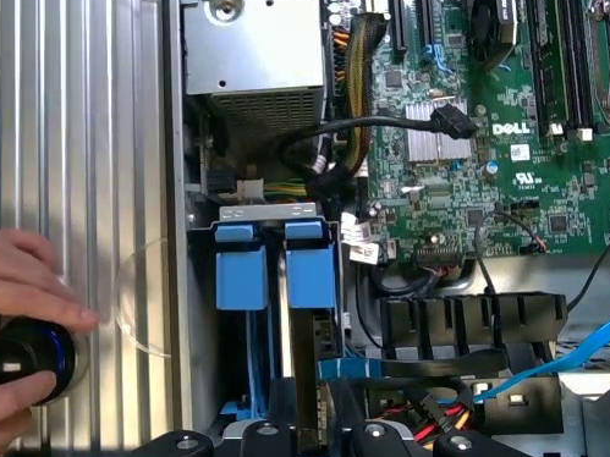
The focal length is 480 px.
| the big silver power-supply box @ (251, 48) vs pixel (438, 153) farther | pixel (438, 153) |
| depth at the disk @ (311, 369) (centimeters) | 22 |
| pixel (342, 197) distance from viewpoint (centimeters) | 32 |
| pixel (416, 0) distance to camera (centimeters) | 36 |
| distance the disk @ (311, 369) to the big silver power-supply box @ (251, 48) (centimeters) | 15 |
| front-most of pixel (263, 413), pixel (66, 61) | pixel (263, 413) |
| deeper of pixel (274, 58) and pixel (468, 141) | pixel (468, 141) |
